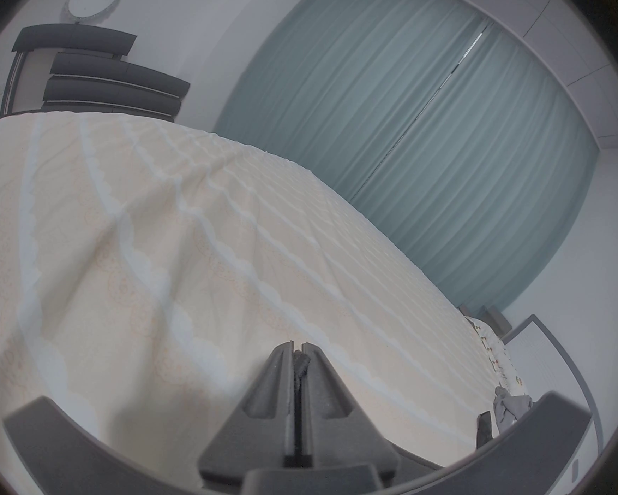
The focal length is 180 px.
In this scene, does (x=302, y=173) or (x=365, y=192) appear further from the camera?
(x=365, y=192)

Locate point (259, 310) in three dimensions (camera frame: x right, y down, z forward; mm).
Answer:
(-38, 48, 133)

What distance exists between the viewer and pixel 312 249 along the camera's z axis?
0.28 meters

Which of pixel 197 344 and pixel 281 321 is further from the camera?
pixel 281 321

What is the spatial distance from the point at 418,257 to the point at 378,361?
1.39 metres

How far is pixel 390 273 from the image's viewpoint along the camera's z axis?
46.8 cm

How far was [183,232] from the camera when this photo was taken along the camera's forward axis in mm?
135

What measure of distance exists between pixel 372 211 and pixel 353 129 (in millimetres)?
651

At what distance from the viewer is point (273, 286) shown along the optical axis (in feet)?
0.53

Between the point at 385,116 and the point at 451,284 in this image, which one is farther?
the point at 451,284

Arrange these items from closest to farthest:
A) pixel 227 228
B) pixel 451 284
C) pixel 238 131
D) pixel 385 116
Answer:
pixel 227 228, pixel 385 116, pixel 451 284, pixel 238 131

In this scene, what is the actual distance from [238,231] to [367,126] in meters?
1.45

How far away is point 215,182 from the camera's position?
241mm

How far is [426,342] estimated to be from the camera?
291mm

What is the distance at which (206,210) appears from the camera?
0.587 feet

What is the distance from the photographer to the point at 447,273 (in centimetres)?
127.8

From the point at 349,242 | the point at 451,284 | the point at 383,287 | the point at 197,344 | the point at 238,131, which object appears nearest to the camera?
the point at 197,344

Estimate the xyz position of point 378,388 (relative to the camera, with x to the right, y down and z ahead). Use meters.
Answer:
(0.069, 0.133, 0.143)

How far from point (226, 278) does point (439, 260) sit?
158.2 cm

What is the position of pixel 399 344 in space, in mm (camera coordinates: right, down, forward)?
(128, 134, 225)

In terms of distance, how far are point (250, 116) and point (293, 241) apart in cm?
187.6

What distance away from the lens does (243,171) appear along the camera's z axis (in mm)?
348

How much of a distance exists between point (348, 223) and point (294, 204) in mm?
256
